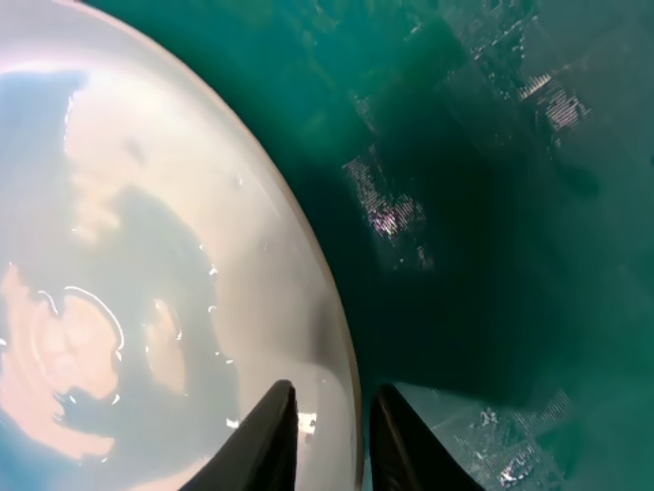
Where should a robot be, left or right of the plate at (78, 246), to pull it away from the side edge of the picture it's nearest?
right
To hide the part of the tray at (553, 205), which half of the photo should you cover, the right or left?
right
